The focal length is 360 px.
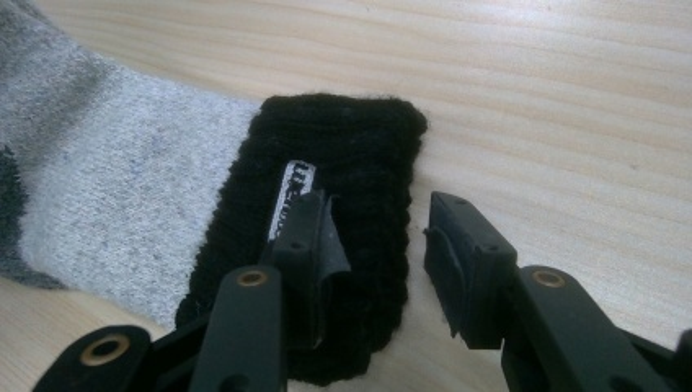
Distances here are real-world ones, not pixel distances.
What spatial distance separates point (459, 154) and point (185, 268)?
110 millimetres

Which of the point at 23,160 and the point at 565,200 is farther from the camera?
the point at 23,160

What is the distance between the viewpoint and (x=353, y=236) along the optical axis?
96 mm

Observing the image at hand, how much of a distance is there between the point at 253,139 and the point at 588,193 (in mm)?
116

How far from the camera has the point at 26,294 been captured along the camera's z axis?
16.3cm

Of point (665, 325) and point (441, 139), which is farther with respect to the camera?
point (441, 139)

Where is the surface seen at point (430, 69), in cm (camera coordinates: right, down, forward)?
(3.6, -5.4, 15.1)

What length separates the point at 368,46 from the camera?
0.162m

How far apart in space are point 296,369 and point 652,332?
0.104 meters

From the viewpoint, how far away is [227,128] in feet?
0.493

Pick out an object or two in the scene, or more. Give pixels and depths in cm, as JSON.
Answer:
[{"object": "black cuff", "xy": [372, 216], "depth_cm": 9.6}]

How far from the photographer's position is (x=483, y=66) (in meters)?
0.145

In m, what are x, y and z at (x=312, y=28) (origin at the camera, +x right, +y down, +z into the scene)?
(-0.016, -0.082, 0.173)

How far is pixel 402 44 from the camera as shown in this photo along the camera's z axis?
6.23 inches

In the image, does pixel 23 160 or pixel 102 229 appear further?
pixel 23 160

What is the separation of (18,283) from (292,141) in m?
0.157

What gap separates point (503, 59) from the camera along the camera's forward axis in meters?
0.144

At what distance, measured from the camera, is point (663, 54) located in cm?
12.9
